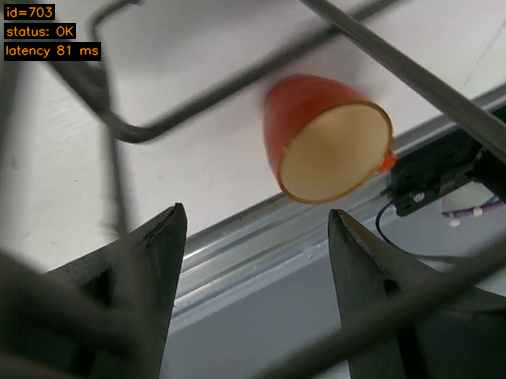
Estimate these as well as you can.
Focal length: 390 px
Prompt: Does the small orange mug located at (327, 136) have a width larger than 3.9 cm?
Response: yes

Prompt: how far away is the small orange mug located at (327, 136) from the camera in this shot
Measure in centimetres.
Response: 18.5

